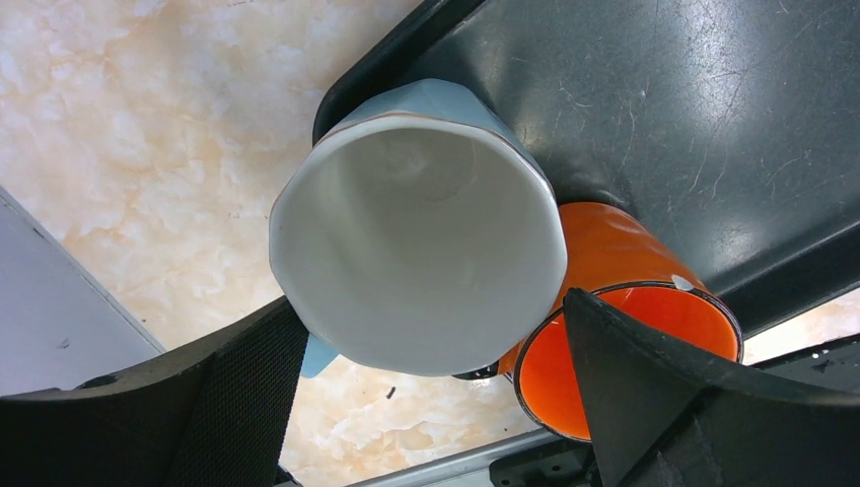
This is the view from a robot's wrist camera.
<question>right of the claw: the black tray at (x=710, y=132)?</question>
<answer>Yes</answer>
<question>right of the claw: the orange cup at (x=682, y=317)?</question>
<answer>Yes</answer>
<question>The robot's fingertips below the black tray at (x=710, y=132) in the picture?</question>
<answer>Yes.</answer>
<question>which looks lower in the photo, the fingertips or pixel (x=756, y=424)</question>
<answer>In the photo, pixel (x=756, y=424) appears lower than the fingertips.</answer>
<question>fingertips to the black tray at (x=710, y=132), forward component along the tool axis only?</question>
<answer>Around 3.8 in forward.</answer>
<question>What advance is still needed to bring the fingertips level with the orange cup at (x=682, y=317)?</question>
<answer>0.8 in in the pointing direction.</answer>
